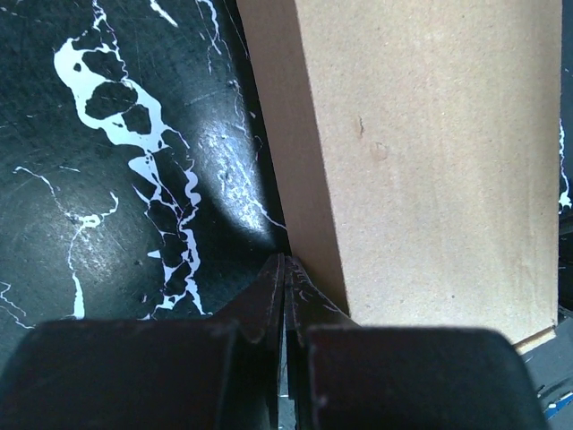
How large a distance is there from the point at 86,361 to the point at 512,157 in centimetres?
13.1

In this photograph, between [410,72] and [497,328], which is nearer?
[410,72]

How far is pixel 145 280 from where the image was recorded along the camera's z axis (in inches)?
5.36

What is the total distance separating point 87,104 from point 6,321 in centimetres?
8.2

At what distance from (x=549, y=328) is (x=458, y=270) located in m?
0.059

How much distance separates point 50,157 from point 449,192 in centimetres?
13.4

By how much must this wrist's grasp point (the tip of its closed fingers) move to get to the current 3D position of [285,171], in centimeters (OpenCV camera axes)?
(0.1, -3.7, -1.8)

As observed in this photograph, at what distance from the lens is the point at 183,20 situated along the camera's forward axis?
0.123 m

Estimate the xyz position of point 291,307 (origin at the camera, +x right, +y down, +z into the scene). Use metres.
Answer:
(0.001, 0.023, 0.089)

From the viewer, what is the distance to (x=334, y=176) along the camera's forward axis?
0.329ft

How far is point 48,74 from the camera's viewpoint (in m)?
0.113

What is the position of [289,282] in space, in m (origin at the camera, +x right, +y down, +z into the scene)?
(0.001, 0.020, 0.110)

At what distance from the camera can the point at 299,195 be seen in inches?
4.87

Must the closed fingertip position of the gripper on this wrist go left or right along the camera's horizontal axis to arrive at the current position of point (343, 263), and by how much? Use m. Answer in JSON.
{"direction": "right", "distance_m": 0.019}

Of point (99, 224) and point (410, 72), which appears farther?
point (99, 224)

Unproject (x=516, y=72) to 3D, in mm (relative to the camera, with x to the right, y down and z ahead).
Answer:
(73, -47, 110)

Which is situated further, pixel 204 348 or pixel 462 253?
pixel 462 253

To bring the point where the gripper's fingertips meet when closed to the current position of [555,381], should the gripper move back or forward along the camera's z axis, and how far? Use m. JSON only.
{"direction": "forward", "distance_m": 0.086}

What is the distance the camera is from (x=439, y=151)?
0.108 m

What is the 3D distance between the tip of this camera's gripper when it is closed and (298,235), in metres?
0.020

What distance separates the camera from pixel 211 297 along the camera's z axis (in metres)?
0.146

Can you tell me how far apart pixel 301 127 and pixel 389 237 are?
1.73 inches

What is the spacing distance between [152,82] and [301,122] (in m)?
0.058

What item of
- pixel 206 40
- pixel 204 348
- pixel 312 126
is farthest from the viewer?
pixel 206 40

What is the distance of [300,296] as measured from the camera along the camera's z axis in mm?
98

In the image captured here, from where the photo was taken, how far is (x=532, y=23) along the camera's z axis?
10.8 centimetres

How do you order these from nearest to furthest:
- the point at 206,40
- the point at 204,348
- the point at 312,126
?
the point at 204,348 < the point at 312,126 < the point at 206,40
